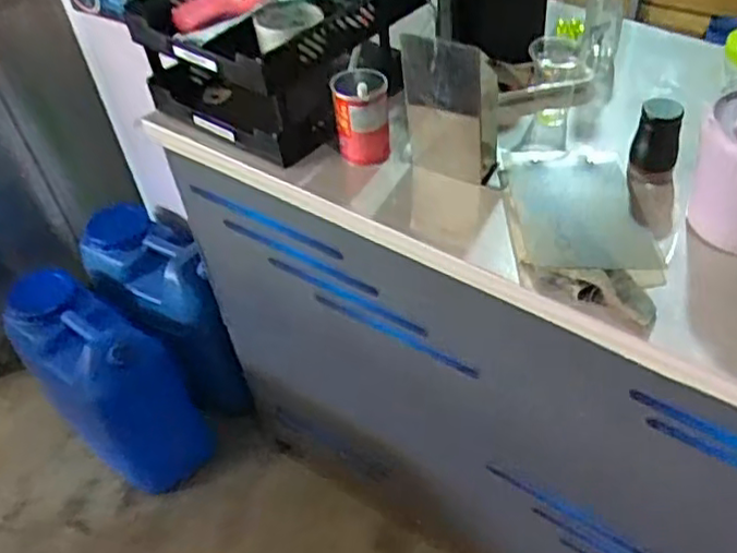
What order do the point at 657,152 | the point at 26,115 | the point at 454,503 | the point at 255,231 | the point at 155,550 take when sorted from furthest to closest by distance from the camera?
1. the point at 26,115
2. the point at 155,550
3. the point at 454,503
4. the point at 255,231
5. the point at 657,152

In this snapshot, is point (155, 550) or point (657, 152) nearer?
point (657, 152)

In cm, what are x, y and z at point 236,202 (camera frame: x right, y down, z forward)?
(-17.5, -10.1, 103.3)

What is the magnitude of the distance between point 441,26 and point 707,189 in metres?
0.56

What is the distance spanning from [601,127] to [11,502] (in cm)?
140.6

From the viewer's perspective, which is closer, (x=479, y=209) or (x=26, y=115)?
(x=479, y=209)

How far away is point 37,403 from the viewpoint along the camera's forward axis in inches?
66.93

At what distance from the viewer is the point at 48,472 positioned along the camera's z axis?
5.339 ft

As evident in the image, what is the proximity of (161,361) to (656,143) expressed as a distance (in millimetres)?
935

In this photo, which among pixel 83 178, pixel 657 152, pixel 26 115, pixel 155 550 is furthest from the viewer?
pixel 83 178

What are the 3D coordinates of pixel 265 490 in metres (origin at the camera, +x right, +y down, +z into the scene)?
(-0.205, 0.440, 1.529)

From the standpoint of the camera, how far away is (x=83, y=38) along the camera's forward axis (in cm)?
131.5

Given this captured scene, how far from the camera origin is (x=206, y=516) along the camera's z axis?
1.52 m

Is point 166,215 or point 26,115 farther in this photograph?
point 26,115

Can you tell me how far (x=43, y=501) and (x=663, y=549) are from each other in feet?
4.08

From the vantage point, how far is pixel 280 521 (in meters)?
1.51

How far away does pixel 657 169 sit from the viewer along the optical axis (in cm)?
85.0

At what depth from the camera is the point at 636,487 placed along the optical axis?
94.8 centimetres

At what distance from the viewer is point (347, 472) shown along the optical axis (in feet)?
4.57

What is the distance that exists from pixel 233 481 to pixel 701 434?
106.4 cm

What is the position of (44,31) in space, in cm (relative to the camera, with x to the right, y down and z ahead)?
(-68.4, -52.7, 170.4)

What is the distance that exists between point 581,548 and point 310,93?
75.5 centimetres

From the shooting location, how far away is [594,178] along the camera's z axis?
872 mm
